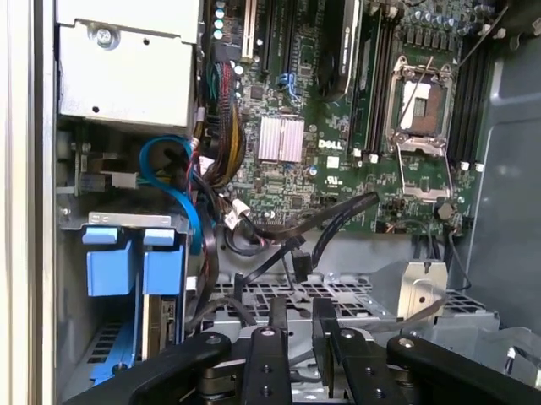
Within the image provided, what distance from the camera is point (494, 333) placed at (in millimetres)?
310

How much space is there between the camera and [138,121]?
17.3cm

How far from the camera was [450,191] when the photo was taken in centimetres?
35.5

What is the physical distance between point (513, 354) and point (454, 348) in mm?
47

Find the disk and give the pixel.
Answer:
(128, 270)

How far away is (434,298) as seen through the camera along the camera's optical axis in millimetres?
309

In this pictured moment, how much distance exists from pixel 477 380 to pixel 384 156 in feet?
0.99

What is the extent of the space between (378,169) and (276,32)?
17.5 cm

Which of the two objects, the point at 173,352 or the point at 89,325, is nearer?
the point at 173,352

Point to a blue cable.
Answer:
[182,198]

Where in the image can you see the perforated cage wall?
[246,291]

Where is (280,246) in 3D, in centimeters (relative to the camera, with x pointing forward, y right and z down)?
(34.7, 0.9, 4.2)

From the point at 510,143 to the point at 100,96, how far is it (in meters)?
0.40

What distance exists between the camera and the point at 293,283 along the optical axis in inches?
14.37

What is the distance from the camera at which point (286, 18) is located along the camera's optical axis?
317 mm

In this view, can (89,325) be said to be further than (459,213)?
No

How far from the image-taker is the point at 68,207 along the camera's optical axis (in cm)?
18.9

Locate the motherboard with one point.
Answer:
(338,161)

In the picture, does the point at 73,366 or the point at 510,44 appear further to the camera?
the point at 510,44

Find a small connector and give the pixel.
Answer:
[297, 266]

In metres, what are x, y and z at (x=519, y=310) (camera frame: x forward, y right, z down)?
(0.351, 0.264, 0.111)

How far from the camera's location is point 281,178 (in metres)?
0.34
